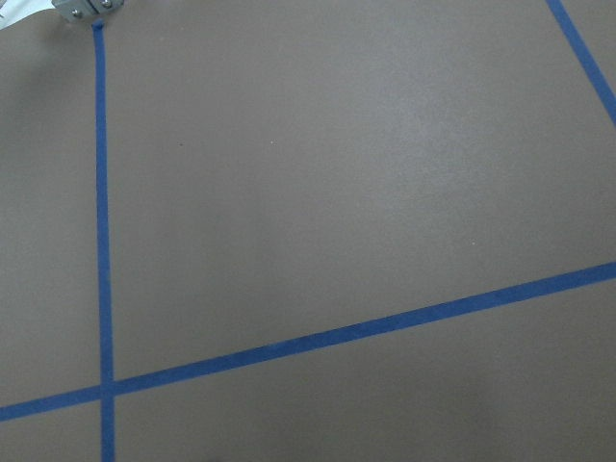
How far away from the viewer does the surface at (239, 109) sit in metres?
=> 0.380
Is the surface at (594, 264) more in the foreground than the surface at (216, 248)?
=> yes
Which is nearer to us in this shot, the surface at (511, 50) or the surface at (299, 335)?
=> surface at (299, 335)
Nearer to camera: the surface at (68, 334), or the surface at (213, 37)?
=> surface at (68, 334)
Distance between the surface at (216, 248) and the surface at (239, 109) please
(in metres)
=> 0.126
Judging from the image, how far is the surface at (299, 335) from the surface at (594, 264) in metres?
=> 0.196
